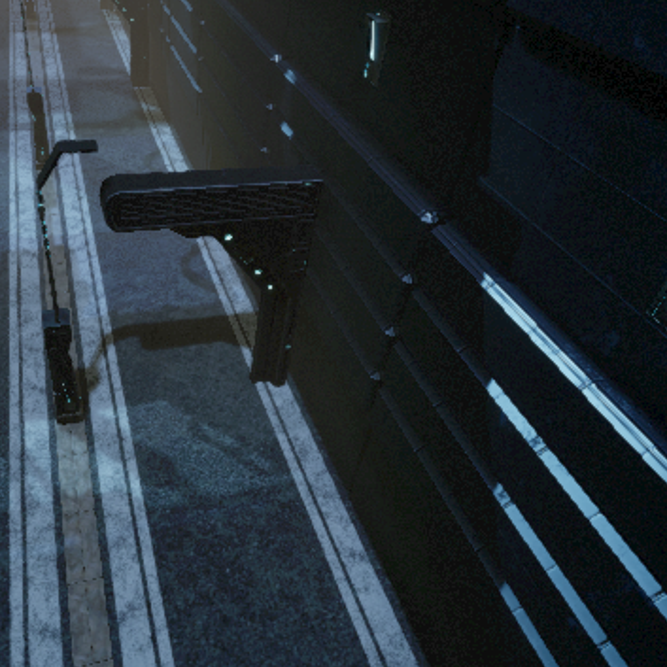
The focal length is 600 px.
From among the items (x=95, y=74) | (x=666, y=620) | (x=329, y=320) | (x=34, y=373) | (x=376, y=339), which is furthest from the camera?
(x=95, y=74)

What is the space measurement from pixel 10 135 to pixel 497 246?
63.7ft

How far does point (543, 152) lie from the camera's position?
6.09 meters

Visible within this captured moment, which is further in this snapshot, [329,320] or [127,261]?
[127,261]

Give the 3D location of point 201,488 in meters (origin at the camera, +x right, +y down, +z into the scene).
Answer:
(-2.46, 2.83, 10.90)

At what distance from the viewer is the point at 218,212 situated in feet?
31.8

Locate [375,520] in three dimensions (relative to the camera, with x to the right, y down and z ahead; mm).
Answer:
(636, 3163, 10545)

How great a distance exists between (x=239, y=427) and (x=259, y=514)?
199cm

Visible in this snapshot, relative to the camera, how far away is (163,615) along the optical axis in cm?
911

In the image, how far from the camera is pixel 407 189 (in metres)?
8.10

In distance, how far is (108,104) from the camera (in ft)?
75.4

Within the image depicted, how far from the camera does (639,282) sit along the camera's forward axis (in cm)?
537

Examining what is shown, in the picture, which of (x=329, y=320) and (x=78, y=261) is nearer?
(x=329, y=320)

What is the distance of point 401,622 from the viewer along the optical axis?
9.90m

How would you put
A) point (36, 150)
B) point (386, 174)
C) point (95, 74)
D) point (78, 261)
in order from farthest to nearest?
1. point (95, 74)
2. point (36, 150)
3. point (78, 261)
4. point (386, 174)

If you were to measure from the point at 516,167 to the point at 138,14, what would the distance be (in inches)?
868

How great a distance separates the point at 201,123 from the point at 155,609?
46.5 ft

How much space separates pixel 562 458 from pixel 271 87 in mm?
9044

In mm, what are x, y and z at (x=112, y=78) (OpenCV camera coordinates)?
(-9727, -11201, 25134)

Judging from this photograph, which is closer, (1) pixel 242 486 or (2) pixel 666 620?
(2) pixel 666 620

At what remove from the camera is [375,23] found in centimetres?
808

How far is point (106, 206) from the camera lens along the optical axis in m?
8.79

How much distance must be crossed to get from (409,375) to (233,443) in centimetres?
477
